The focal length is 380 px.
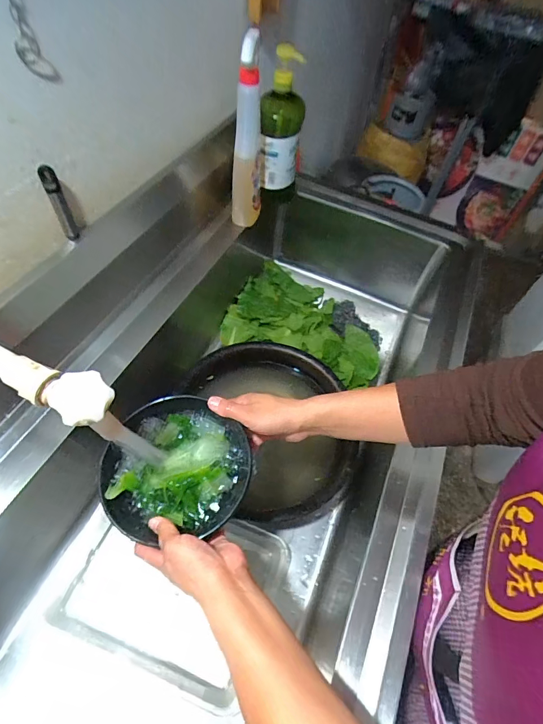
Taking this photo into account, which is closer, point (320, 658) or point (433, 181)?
point (320, 658)

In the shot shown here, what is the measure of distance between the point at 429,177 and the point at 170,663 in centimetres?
234.4

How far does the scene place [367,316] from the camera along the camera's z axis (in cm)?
100.7

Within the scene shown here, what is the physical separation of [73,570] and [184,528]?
308 mm

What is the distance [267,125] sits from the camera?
0.713 m

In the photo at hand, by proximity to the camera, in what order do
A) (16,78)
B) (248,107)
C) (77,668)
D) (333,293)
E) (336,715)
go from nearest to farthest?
(336,715) → (16,78) → (77,668) → (248,107) → (333,293)

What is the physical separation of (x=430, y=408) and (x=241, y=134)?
22.36 inches

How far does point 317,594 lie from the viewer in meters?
0.625

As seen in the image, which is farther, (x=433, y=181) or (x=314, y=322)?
(x=433, y=181)

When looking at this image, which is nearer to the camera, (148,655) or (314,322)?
(148,655)

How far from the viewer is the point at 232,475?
0.454 m

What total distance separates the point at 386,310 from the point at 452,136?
5.492 feet

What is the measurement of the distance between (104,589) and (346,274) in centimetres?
90.5

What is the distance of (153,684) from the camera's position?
520 mm

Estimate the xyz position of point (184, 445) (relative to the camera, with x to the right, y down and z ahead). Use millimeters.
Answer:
(-108, 104, 468)

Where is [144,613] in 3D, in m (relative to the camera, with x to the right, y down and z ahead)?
(-0.205, 0.404, 0.606)

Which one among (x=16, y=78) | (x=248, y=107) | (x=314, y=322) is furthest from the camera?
(x=314, y=322)

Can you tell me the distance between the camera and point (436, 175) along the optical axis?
82.64 inches

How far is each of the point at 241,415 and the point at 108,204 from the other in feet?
1.256

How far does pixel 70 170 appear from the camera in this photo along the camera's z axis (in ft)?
1.619

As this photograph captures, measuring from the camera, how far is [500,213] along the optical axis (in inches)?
88.46

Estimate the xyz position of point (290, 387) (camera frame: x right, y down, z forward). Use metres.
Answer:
(0.041, 0.053, 0.791)

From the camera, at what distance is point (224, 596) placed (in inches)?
13.21
